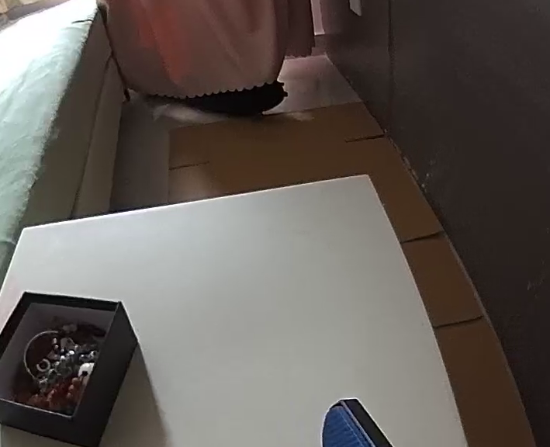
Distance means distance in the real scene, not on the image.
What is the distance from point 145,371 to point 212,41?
123.8 cm

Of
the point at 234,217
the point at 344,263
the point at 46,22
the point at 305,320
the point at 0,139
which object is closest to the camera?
the point at 305,320

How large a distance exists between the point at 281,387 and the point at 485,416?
0.570m

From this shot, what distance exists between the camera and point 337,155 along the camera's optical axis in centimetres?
134.1

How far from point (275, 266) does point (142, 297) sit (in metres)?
0.132

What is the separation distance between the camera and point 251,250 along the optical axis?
19.02 inches

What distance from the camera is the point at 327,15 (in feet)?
5.599

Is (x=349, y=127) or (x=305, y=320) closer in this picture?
(x=305, y=320)

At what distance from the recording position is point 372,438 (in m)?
0.095

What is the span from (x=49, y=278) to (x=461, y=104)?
0.826 m

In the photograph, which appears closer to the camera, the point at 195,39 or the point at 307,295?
the point at 307,295

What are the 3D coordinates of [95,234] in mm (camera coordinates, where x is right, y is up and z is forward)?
(-204, -11, 518)

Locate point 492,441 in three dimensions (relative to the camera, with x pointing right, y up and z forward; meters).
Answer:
(0.398, -0.348, 0.708)

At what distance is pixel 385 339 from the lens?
38.9 centimetres

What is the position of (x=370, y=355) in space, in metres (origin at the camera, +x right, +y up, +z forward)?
(0.081, -0.104, 0.378)

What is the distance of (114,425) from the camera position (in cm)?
34.1

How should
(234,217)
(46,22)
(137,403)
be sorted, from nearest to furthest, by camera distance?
(137,403)
(234,217)
(46,22)

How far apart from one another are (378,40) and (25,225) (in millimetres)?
1075

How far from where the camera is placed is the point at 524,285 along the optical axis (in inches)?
30.17

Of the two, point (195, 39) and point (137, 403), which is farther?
point (195, 39)

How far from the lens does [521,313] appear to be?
77.4 centimetres

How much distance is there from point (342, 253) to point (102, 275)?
24.6 centimetres

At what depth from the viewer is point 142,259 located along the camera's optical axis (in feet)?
1.587
